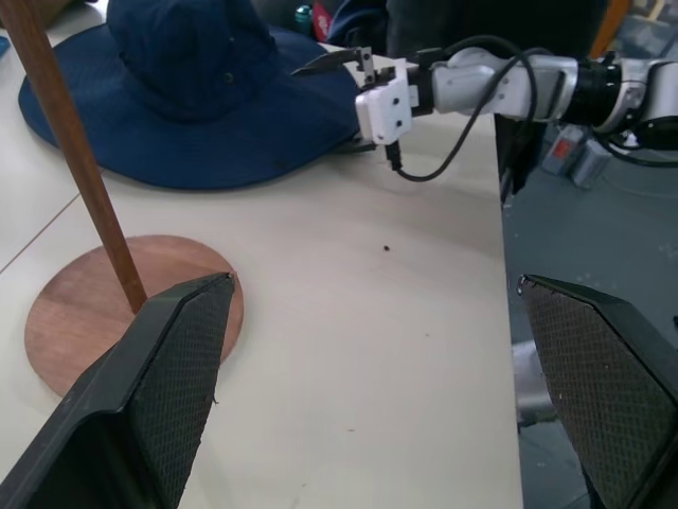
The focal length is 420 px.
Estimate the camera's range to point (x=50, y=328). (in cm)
About 27 cm.
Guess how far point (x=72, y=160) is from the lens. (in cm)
19 cm or so.
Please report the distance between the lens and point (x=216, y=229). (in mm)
Approximately 360 mm.
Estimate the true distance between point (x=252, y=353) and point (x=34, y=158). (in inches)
Best guess: 12 in.
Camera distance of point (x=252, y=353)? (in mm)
It's roughly 287 mm from the lens.
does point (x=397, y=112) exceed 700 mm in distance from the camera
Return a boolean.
False
